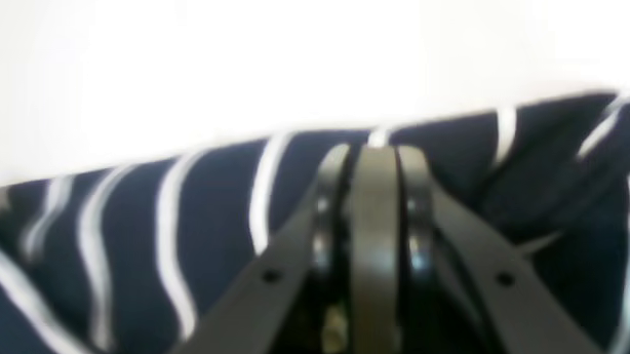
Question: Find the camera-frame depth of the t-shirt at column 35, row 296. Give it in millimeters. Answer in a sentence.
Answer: Relative to the camera, the t-shirt at column 35, row 296 sits at a depth of 173 millimeters.

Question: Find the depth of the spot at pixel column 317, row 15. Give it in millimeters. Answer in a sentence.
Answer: Relative to the camera, the spot at pixel column 317, row 15 sits at a depth of 161 millimeters.

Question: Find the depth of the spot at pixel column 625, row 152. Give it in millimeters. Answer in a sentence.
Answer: Relative to the camera, the spot at pixel column 625, row 152 sits at a depth of 121 millimeters.

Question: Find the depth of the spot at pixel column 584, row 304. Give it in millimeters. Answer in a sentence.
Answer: Relative to the camera, the spot at pixel column 584, row 304 sits at a depth of 118 millimeters.

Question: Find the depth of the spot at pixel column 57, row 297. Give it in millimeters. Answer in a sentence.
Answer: Relative to the camera, the spot at pixel column 57, row 297 sits at a depth of 170 millimeters.

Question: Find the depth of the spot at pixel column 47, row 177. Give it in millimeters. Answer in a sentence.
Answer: Relative to the camera, the spot at pixel column 47, row 177 sits at a depth of 192 millimeters.

